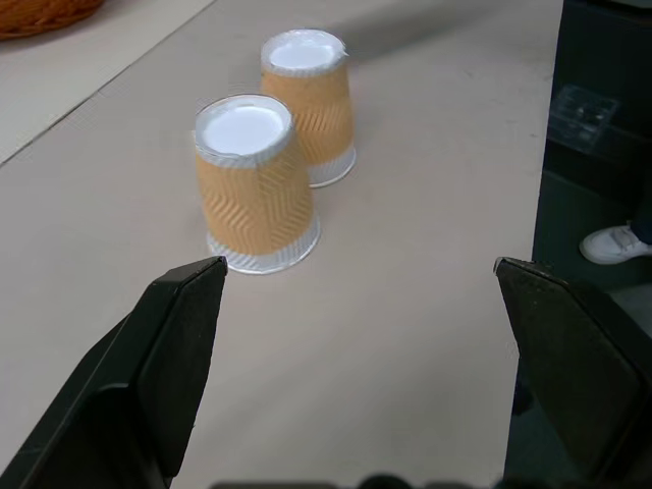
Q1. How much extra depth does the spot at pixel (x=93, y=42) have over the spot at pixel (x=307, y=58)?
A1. Estimated 7 inches.

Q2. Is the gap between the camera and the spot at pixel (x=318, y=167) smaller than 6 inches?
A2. no

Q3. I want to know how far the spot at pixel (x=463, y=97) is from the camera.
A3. Maybe 14 inches.

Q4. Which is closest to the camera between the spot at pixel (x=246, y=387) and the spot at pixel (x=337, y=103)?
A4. That's the spot at pixel (x=246, y=387).

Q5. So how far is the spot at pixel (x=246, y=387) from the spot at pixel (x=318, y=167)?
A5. Somewhere around 6 inches.

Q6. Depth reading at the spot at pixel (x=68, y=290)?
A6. About 9 inches from the camera.

